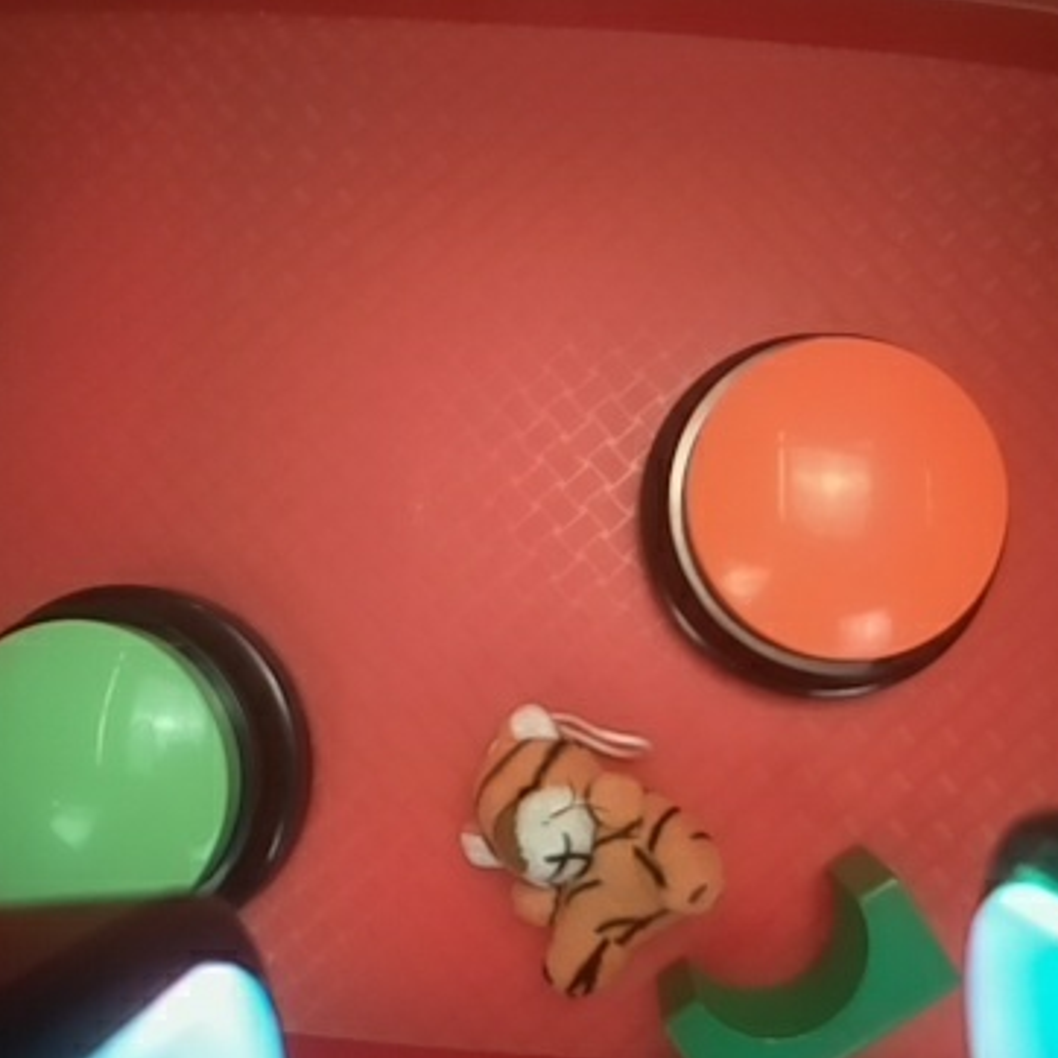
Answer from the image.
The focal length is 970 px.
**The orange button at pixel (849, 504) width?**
About 7.3 cm, judging by the image.

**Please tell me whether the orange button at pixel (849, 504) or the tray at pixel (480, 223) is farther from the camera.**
The tray, by depth.

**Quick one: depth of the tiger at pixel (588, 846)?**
Depth: 21.0 cm.

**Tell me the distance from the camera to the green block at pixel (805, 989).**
22.6 cm from the camera.

